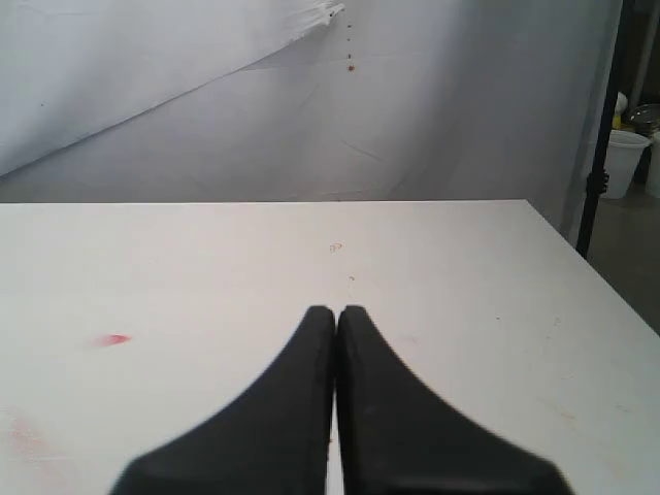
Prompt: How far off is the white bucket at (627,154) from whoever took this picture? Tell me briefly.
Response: The white bucket at (627,154) appears at a camera distance of 263.7 cm.

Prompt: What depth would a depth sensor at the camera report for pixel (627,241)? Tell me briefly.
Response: From where the picture was taken, pixel (627,241) is about 224.8 cm away.

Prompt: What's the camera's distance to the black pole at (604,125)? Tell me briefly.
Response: The black pole at (604,125) has a depth from the camera of 91.5 cm.

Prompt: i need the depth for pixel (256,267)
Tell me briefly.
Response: The distance between the lens and pixel (256,267) is 54.7 cm.

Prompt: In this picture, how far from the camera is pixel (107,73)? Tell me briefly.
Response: Pixel (107,73) sits 88.6 cm from the camera.

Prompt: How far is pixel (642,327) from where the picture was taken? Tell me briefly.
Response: The z-distance from the camera to pixel (642,327) is 47.0 cm.

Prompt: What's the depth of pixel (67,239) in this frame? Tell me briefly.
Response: In this image, the depth of pixel (67,239) is roughly 59.5 cm.

